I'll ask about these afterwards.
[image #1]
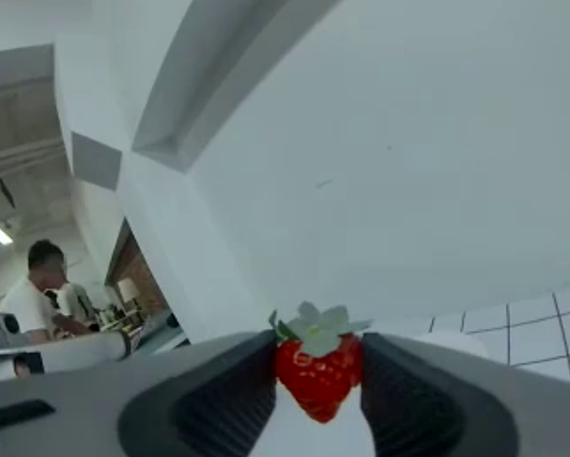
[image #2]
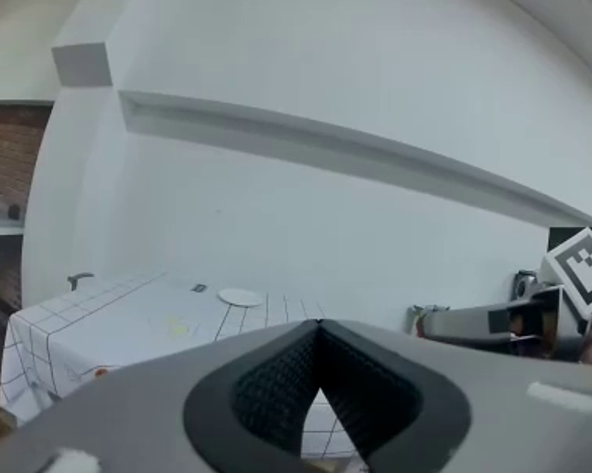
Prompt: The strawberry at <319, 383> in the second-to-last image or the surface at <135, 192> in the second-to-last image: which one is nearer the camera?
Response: strawberry at <319, 383> in the second-to-last image

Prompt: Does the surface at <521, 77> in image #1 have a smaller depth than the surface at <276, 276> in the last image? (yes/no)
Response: Yes

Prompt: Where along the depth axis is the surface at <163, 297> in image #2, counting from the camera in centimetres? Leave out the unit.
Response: 67.2

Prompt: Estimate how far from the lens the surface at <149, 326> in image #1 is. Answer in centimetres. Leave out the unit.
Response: 148.4

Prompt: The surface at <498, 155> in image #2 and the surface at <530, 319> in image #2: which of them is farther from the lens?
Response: surface at <498, 155> in image #2

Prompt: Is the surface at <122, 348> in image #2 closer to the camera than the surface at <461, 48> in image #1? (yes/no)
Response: No

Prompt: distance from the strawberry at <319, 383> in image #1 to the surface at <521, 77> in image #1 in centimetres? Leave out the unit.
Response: 43.6

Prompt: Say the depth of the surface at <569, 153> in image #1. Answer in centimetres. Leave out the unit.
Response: 24.0

